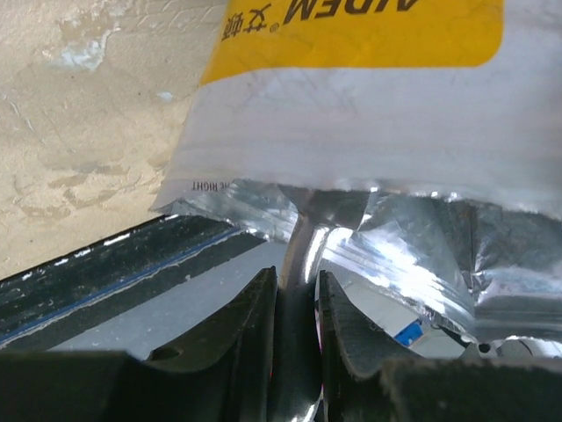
How much is the distance from pixel 126,81 to pixel 229,250? Use cm. Tell me briefly.
Answer: 22.6 cm
How much is the distance from pixel 331,72 to pixel 153,239? Use cm. Tell me briefly.
Answer: 25.9 cm
How much is the distance from pixel 345,151 to pixel 348,68? Use cm. Tell me briefly.
Answer: 1.9 cm
Give me the depth of pixel 126,81. Use cm. Answer in a sentence.
Answer: It's 19.7 cm away.
